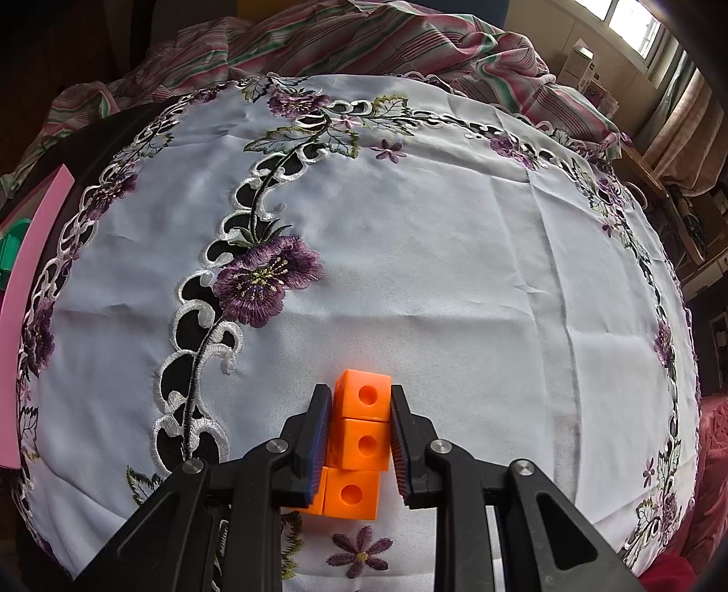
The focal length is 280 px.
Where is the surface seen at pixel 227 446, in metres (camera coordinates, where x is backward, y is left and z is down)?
(-0.110, 0.060, 0.059)

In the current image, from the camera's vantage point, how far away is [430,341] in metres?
0.14

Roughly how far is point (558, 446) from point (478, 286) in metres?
0.11

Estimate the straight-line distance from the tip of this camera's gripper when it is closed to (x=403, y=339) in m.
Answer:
0.04

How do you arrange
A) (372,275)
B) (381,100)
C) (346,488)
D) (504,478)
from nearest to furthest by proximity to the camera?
(504,478), (346,488), (372,275), (381,100)

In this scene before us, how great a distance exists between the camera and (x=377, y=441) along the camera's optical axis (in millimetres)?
102

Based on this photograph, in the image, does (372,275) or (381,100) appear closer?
(372,275)

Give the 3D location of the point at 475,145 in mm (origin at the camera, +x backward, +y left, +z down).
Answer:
(-224, -119, -174)

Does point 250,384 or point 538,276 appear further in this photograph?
point 538,276

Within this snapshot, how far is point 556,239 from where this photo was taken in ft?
0.62

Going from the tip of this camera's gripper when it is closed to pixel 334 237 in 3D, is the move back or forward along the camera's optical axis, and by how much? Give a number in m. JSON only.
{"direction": "forward", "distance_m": 0.032}

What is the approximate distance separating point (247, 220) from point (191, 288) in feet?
0.18

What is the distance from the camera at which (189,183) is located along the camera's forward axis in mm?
167

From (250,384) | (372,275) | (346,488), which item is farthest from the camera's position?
(372,275)

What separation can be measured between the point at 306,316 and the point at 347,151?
144 mm

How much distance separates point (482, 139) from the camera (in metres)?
0.23

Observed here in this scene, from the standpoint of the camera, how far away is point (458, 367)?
13.8 cm

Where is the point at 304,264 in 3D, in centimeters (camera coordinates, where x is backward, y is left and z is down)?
(-15.2, 3.0, -3.0)

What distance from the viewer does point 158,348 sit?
4.79 inches

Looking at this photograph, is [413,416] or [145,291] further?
[145,291]

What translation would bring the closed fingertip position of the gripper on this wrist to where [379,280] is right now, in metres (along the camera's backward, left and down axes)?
(-0.024, -0.011, -0.057)

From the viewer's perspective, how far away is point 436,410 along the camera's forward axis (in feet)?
0.42

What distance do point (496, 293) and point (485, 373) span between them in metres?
0.05

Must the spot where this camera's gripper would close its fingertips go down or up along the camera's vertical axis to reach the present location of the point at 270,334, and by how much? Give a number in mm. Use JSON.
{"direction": "up", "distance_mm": 28}

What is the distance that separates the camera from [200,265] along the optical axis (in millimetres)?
143

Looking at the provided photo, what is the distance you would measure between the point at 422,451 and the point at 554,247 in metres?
0.20

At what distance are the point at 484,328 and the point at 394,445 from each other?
90 mm
